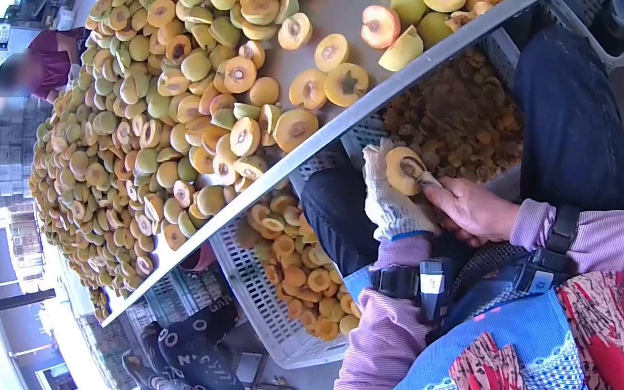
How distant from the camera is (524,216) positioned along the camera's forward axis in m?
0.26

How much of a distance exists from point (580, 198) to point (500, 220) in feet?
0.32

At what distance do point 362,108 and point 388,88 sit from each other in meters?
0.04

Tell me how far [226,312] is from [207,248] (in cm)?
22.7

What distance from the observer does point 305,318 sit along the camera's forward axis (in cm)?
86.3

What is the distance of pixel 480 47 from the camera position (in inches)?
24.45

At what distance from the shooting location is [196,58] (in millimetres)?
529

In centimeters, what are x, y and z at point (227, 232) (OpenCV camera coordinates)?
(-24.6, 10.9, 88.5)

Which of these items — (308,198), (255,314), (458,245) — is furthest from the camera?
(255,314)

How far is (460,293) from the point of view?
338 mm

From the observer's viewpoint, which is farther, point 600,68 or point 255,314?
point 255,314

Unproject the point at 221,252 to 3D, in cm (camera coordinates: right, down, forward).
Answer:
(-25.7, 16.2, 84.2)

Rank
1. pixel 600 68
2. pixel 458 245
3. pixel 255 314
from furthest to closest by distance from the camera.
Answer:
pixel 255 314, pixel 458 245, pixel 600 68

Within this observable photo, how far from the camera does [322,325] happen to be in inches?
31.65

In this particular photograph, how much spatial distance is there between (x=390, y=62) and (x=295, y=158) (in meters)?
0.18

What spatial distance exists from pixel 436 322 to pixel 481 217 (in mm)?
126

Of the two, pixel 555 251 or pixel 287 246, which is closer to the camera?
pixel 555 251

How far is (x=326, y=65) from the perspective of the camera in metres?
0.40

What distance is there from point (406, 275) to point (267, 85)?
355 mm

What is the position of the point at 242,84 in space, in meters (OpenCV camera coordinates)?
(-0.121, -0.180, 0.494)

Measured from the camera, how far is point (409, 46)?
32.7cm

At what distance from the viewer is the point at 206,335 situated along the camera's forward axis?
87.4 cm
